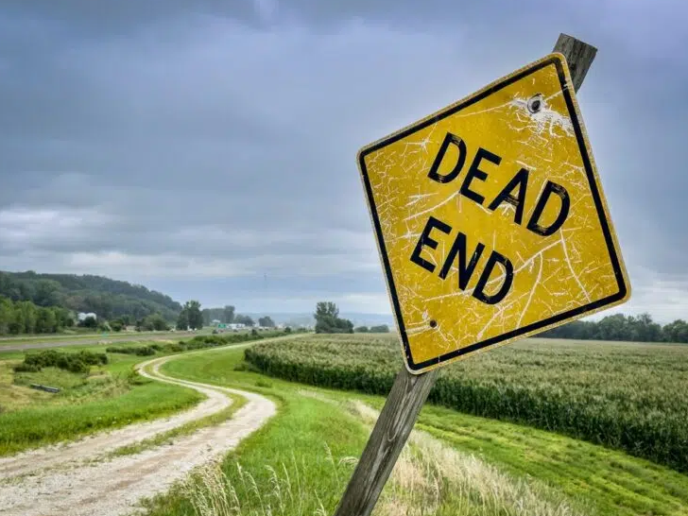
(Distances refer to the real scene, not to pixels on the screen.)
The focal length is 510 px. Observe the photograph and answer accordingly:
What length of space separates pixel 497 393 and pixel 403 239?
2638cm

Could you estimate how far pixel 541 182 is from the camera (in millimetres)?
2246

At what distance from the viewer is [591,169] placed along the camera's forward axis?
2.15 metres

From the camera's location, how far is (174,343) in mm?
70224

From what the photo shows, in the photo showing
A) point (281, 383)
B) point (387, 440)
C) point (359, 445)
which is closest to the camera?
point (387, 440)

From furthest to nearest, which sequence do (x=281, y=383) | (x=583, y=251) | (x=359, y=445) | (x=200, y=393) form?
(x=281, y=383) > (x=200, y=393) > (x=359, y=445) > (x=583, y=251)

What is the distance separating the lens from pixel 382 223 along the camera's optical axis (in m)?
2.65

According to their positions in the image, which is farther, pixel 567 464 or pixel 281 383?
pixel 281 383

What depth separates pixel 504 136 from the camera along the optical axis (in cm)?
236

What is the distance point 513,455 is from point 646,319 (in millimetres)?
38213

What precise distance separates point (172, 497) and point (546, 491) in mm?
8885

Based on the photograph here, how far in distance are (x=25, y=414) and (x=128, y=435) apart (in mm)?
3849

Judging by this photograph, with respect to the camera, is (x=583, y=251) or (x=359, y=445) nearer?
(x=583, y=251)

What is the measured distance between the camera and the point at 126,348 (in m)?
56.3

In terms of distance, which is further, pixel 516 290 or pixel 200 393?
pixel 200 393

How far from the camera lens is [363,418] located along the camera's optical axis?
850 inches

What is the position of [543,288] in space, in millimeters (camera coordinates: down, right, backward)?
(132, 861, -2192)

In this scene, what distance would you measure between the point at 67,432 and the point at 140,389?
42.9ft

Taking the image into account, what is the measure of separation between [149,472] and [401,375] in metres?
9.54

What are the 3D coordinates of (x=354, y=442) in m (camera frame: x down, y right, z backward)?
(5.17, 0.31, -14.19)

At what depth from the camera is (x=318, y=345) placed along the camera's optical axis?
6051 cm

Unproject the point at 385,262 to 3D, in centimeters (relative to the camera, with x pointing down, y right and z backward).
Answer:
(2, 21, -260)

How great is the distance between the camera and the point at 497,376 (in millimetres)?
28925
